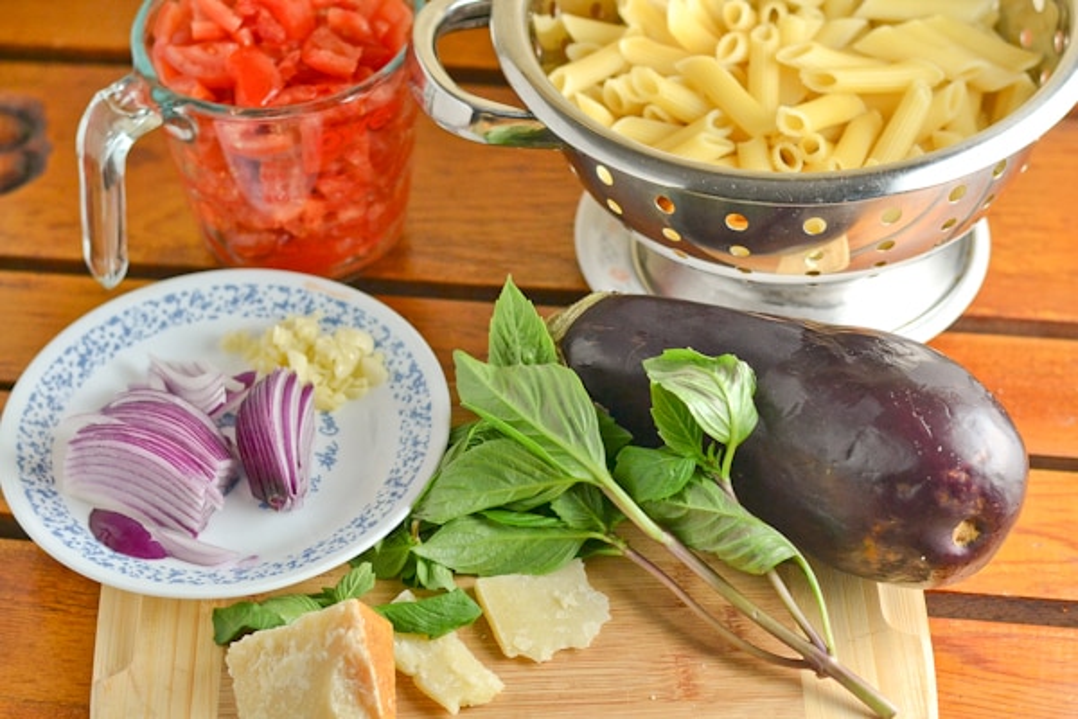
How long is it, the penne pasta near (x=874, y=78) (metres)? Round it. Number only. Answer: 0.05
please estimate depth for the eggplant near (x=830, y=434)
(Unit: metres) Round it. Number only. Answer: 0.81
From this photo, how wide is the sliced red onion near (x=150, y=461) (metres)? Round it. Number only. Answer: 0.05
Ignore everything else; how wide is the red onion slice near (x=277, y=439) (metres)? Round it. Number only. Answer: 0.03
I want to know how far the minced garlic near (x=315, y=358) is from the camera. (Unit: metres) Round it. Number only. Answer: 0.92
